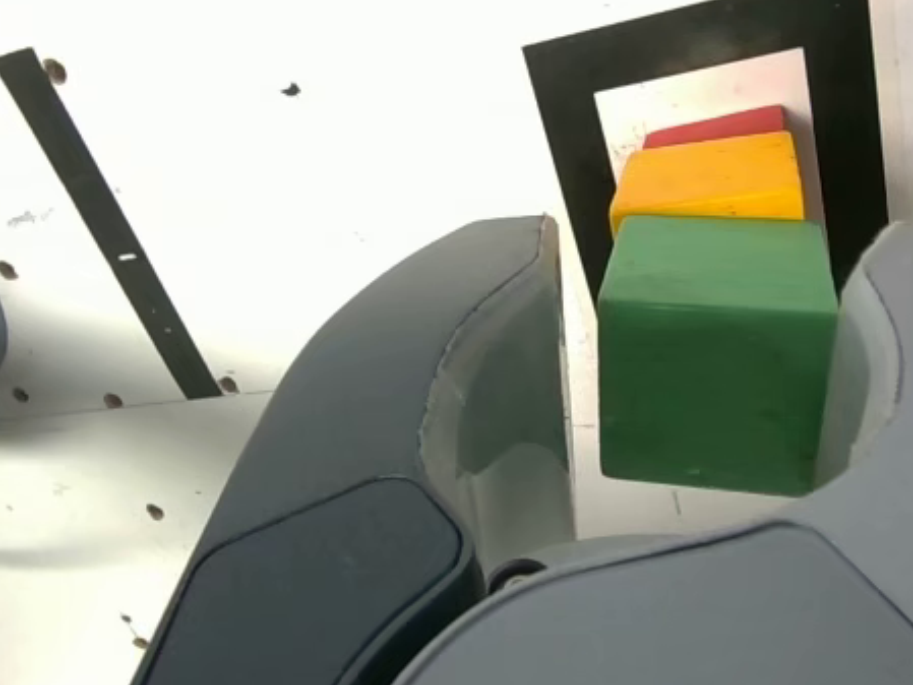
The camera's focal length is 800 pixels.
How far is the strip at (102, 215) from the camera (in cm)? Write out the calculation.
Actual span ~ 14.9 cm
Endpoints: (11, 54), (205, 397)
Apparent span = sqrt((205 - 11)**2 + (397 - 54)**2) = 394 px
Distance = focal length * actual span / apparent span = 800 * 14.9 / 394 = 30.3 cm
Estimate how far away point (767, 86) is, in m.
0.229
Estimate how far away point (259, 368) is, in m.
0.325
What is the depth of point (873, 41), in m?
0.218
